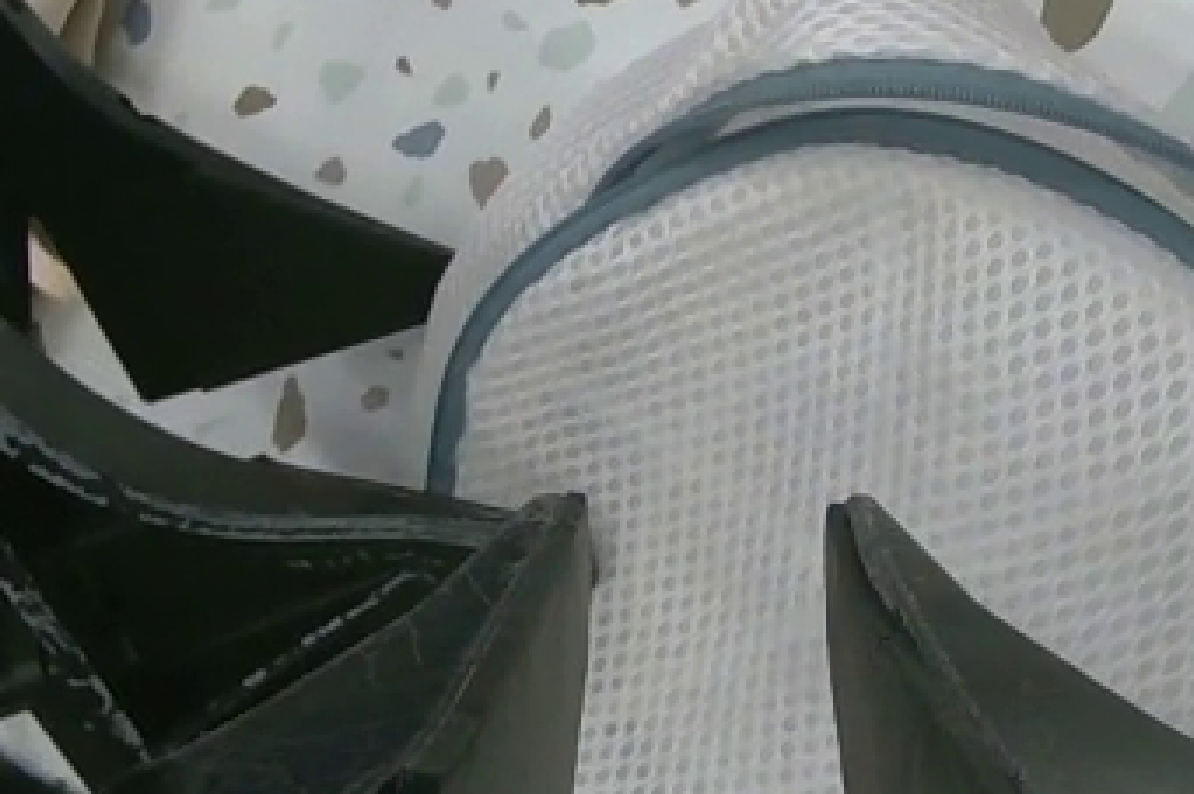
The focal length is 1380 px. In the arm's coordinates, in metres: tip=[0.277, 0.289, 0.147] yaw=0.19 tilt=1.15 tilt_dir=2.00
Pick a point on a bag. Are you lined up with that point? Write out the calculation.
Bag: at (933, 372)
Spot straight below the gripper: (1032, 585)
Error right in the image ≈ 0.000 m
Error up in the image ≈ 0.031 m
Image right, in the arm's axes = (cos(yaw), sin(yaw)) = (cos(0.19), sin(0.19)) = (0.982, 0.189)
Image up, in the arm's axes = (-sin(yaw), cos(yaw)) = (-0.189, 0.982)
Move = error right * image right + error up * image up = 0.000 * (0.982, 0.189) + 0.031 * (-0.189, 0.982) = (-0.006, 0.030) m
New position = tip + move = (0.277, 0.289) + (-0.006, 0.030) = (0.271, 0.319) m
Distance to move = sqrt((-0.006)^2 + 0.030^2) = 0.031 m
Lined up (within 0.02 m)? 0.031 >= 0.02, so no
